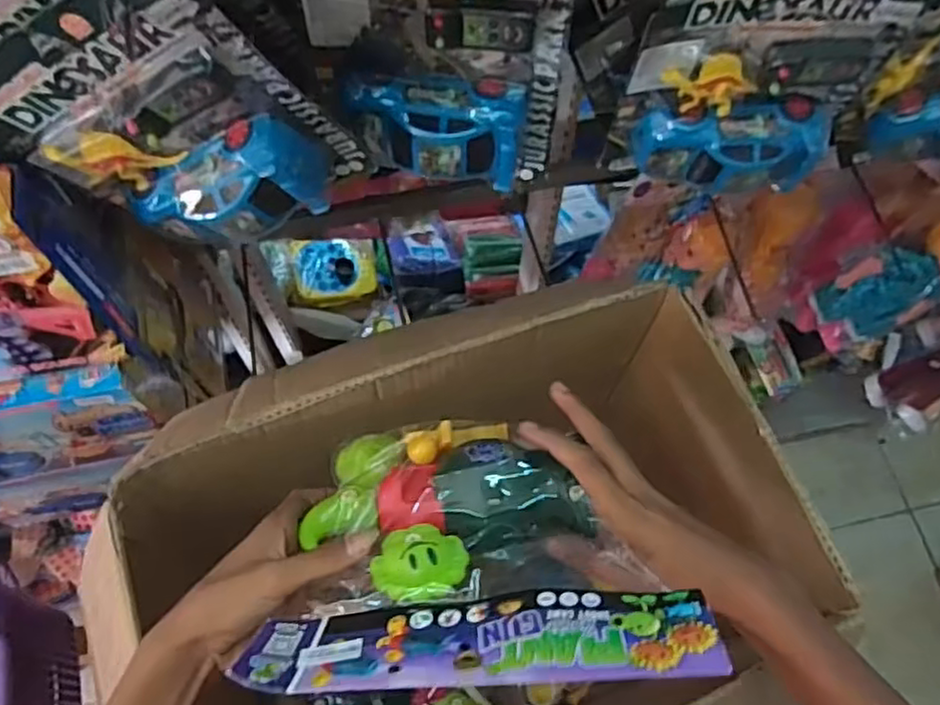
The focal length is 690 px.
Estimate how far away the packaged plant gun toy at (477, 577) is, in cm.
41.6
